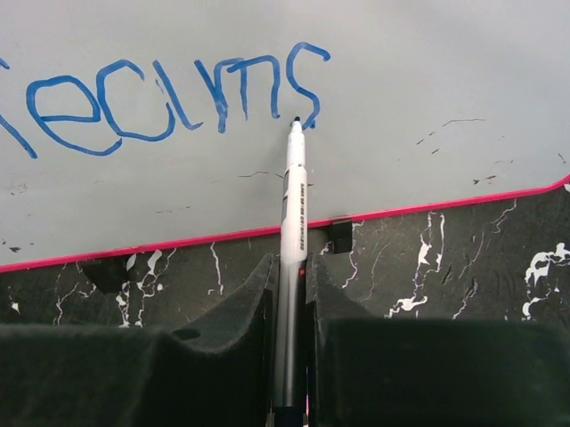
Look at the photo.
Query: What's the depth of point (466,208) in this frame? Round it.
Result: 11 inches
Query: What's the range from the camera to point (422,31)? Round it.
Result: 6 inches
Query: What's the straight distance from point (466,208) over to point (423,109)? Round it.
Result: 5 inches
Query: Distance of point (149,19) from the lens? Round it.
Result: 6 inches
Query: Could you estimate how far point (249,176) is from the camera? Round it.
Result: 9 inches
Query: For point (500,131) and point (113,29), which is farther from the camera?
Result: point (500,131)
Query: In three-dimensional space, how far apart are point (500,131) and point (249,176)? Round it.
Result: 6 inches
